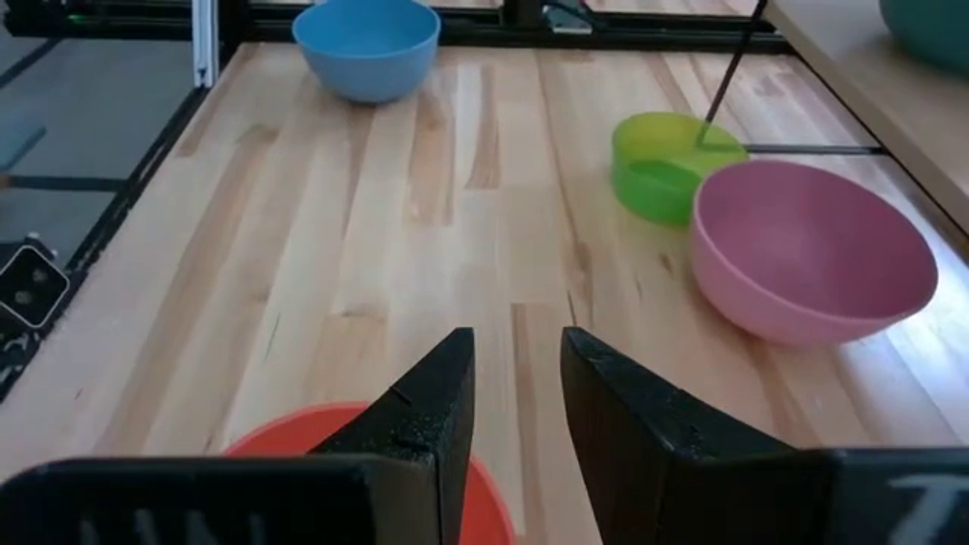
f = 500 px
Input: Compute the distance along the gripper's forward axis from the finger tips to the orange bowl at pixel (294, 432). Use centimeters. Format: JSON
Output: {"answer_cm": 9.1}
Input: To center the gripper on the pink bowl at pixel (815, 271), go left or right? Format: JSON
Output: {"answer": "right"}
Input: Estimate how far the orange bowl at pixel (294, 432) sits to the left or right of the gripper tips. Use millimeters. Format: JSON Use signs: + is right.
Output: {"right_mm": -96}
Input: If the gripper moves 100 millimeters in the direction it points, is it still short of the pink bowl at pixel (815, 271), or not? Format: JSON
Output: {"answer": true}
